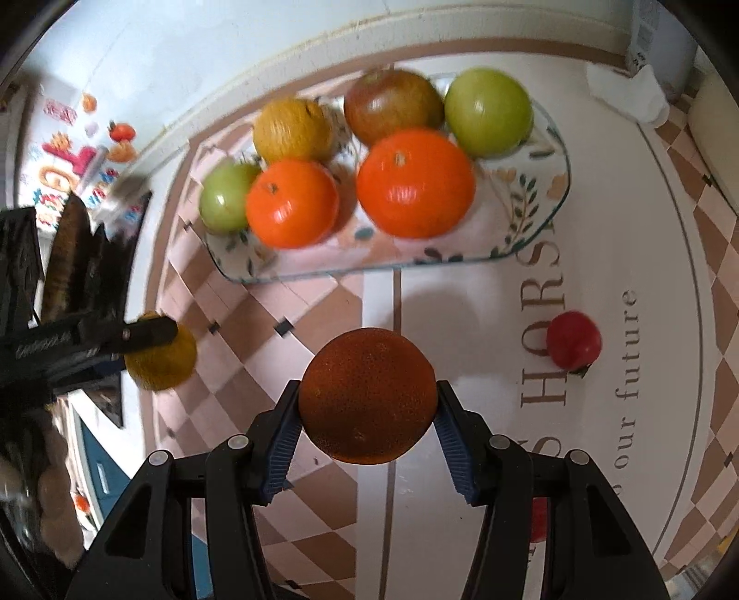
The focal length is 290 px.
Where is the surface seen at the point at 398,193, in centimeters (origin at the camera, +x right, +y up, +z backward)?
(1.5, 5.6, -12.6)

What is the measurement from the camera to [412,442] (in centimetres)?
9.1

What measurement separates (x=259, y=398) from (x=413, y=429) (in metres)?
0.152

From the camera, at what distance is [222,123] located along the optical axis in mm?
303

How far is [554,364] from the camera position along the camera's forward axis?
0.442 ft

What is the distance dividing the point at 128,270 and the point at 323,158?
1.273ft

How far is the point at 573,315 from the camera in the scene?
0.119 m

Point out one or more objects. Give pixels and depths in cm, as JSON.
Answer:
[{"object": "plate", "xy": [531, 221], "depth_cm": 12.8}, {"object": "red fruit", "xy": [574, 340], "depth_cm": 11.3}]

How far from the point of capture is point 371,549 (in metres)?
0.152

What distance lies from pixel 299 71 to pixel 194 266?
0.864 feet

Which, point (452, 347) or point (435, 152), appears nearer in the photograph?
point (435, 152)

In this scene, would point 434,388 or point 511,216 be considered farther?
point 511,216

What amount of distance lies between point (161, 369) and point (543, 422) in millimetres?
229

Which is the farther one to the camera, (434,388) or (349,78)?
(349,78)

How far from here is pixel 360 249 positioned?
17.3 centimetres

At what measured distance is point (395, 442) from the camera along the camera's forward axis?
8.8cm

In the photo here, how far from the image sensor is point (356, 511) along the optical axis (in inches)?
6.35

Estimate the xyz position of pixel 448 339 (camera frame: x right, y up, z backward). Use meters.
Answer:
(0.047, -0.015, -0.160)
